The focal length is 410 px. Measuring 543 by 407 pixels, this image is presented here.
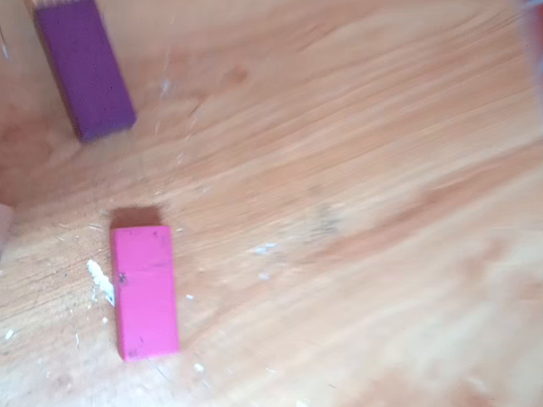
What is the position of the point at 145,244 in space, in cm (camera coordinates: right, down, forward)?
(-6.4, 1.9, 20.1)

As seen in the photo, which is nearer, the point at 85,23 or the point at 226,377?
the point at 85,23

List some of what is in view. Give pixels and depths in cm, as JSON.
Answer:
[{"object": "pink block", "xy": [144, 293], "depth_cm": 20.0}]

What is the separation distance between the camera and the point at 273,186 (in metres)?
0.26

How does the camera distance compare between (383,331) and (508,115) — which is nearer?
(383,331)

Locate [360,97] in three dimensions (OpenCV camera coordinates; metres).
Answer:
(0.055, -0.065, 0.306)

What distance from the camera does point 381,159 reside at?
31.1 centimetres

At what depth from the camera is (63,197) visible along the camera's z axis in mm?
191

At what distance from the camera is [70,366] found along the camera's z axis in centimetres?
18.3

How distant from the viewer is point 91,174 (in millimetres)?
200

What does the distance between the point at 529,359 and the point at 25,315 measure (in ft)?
1.25

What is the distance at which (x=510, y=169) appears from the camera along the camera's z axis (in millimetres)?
386

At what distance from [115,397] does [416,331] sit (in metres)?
0.21

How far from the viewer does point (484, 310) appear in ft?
1.16

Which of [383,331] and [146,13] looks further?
[383,331]

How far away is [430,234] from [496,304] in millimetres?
85

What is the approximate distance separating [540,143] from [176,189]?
327mm

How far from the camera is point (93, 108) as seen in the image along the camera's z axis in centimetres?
19.3
